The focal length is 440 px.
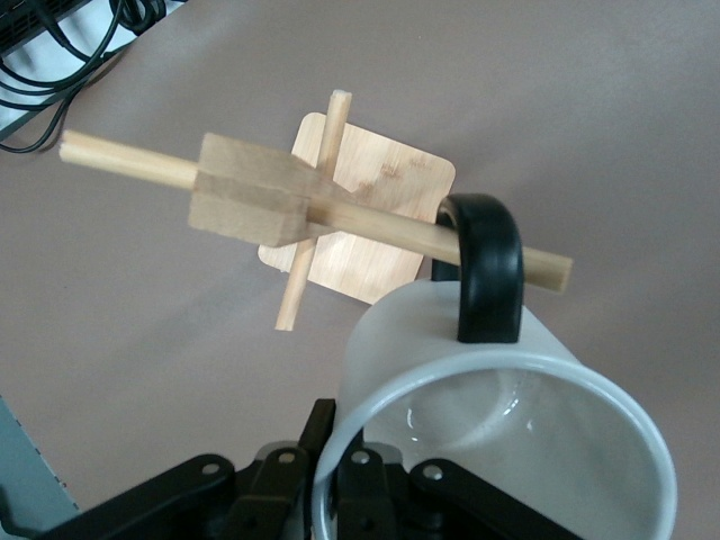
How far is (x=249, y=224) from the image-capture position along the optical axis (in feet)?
0.386

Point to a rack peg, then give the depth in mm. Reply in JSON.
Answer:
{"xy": [388, 222], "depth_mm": 135}

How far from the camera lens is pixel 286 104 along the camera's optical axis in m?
0.441

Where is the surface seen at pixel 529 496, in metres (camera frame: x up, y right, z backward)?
(-0.085, 0.063, -0.165)

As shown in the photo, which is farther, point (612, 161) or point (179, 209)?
point (179, 209)

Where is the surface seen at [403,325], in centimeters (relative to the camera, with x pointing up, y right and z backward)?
(-1.7, 1.3, -14.3)

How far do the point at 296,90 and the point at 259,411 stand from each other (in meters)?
0.344

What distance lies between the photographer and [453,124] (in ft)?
1.418

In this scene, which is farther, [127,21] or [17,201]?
[17,201]

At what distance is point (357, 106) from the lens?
43.7 cm

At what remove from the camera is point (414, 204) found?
436 millimetres

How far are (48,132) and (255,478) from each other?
20.04 inches

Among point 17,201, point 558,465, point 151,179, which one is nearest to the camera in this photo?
point 151,179

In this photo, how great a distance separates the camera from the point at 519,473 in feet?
0.573

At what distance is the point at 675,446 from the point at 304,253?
0.468 metres

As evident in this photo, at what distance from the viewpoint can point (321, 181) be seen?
0.142 meters

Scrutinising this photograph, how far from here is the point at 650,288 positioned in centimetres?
43.8

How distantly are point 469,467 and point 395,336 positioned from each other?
0.093 m
